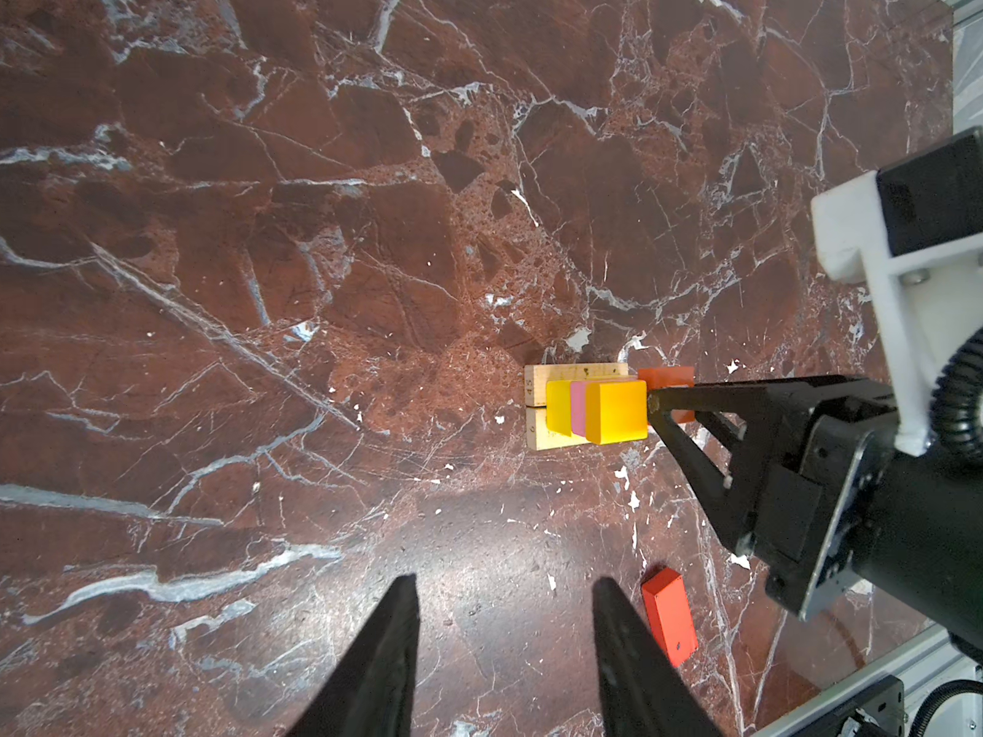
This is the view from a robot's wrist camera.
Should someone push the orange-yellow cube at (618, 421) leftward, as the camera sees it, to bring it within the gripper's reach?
yes
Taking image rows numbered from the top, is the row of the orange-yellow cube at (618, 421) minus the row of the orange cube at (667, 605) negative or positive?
negative
